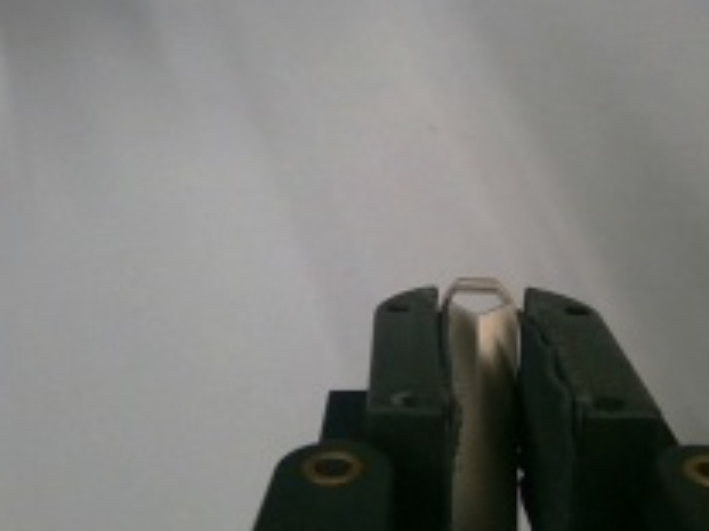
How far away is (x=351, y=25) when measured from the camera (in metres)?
0.198

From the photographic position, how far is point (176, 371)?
0.544ft

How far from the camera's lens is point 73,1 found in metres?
0.216

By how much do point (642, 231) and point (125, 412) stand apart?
0.394ft

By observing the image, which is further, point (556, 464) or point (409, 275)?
point (409, 275)

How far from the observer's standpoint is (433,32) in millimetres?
193

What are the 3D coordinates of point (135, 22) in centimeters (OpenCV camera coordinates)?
(-5.9, -6.6, 21.0)

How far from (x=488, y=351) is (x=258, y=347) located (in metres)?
0.085

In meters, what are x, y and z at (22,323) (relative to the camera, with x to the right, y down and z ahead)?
(-0.076, 0.014, 0.177)

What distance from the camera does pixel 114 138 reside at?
0.638ft

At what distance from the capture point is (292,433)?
0.156 m

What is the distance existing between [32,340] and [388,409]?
127 mm

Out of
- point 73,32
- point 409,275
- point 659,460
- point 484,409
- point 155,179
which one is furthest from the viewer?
point 73,32

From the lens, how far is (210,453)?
15.7cm

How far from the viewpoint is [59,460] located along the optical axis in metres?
0.162

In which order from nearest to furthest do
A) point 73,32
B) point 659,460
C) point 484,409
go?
point 659,460, point 484,409, point 73,32

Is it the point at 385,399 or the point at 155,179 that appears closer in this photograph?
the point at 385,399

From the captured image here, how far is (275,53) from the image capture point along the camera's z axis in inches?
7.79

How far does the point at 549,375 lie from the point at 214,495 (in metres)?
0.097

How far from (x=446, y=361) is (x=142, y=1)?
0.167m

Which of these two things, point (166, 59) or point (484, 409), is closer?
point (484, 409)

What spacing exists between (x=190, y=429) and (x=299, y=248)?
0.047 metres

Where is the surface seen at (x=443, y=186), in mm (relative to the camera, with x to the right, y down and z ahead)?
(21, -18, 174)
